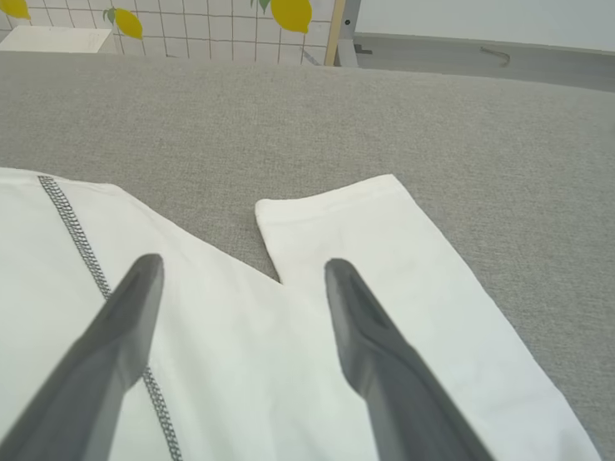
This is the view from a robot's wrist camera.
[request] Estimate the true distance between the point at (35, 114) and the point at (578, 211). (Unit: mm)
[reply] They're about 385mm apart.
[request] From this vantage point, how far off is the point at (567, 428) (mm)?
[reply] Close to 201mm.
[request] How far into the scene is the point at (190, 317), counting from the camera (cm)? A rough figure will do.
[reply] 18cm from the camera.
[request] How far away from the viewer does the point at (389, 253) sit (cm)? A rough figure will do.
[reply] About 24cm.
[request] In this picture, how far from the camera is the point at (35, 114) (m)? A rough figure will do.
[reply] Depth: 0.28m.
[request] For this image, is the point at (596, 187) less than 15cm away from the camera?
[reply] Nope
